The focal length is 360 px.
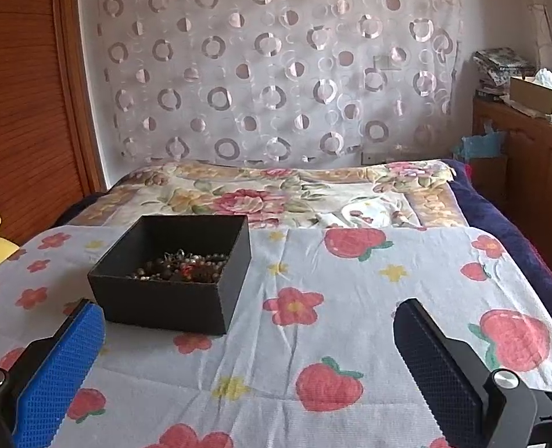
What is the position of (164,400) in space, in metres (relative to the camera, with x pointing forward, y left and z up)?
(0.235, 0.081, -0.133)

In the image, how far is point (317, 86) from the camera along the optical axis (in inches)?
78.68

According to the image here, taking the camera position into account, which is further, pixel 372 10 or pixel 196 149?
pixel 196 149

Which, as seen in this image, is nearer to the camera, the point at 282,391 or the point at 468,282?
the point at 282,391

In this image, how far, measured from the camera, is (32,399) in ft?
0.194

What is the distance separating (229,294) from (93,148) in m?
2.235

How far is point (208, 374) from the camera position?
259mm

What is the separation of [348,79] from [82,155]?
1.508m

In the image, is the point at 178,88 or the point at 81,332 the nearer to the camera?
the point at 81,332

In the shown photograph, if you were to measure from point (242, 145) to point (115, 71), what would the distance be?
38.67 inches

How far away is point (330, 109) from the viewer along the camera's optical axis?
205.6 centimetres

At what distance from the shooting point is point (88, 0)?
1781mm

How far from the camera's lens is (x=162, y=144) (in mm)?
2220

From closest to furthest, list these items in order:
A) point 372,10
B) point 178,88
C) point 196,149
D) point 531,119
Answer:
point 531,119, point 372,10, point 178,88, point 196,149

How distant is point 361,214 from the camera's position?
109.3 centimetres

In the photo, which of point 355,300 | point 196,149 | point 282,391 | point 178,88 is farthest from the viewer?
point 196,149

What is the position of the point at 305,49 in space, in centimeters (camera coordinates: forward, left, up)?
(189.9, -18.7, 101.0)

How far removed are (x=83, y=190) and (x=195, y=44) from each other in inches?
45.70

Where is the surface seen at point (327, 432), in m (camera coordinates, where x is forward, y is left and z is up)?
(0.207, -0.036, -0.139)

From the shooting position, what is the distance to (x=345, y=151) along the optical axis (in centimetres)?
216.4

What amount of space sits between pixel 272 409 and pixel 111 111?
93.01 inches

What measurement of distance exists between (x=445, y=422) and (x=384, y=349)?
21.4 centimetres

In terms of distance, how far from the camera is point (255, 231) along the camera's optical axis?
1.546 feet
